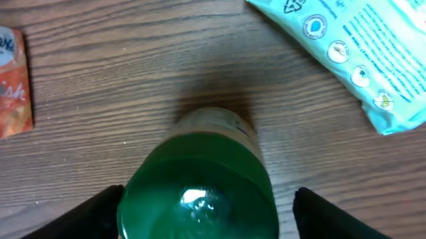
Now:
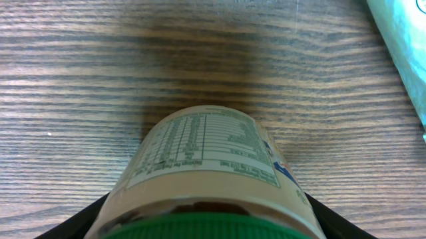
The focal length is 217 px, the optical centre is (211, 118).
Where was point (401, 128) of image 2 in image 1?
[347, 105]
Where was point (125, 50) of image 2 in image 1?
[165, 85]
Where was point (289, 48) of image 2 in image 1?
[257, 67]
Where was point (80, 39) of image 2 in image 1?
[141, 83]
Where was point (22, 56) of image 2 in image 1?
[111, 98]
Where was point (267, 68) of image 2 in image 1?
[247, 81]
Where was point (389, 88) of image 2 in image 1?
[328, 80]
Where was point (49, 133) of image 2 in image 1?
[124, 142]
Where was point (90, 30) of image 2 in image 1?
[146, 78]
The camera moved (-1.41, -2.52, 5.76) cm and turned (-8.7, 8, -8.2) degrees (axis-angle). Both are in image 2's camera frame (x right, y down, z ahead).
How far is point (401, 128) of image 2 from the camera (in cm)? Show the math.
Same point in image 1: (347, 105)
Lens distortion: small
Without the rotation = (347, 105) rotated by (8.7, -8, 8.2) degrees = (312, 90)
Shift in x = 312 - 401 = -89 px
Pixels from centre = 312 - 211 = 101 px
Depth = (focal length · move right - pixels from centre · move ahead) / shift = (217 · (-1.41) - 101 · 5.76) / (-89) = (-305.97 - 581.76) / (-89) = -887.73 / (-89) = 10.0 cm
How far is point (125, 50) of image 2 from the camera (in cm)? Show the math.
Same point in image 1: (165, 85)
Lens distortion: small
Without the rotation = (165, 85) rotated by (8.7, -8, 8.2) degrees = (138, 39)
Shift in x = 138 - 125 = 13 px
Pixels from centre = 138 - 211 = -73 px
Depth = (focal length · move right - pixels from centre · move ahead) / shift = (217 · (-1.41) - (-73) · 5.76) / 13 = (-305.97 - (-420.48)) / 13 = 114.51 / 13 = 8.8 cm
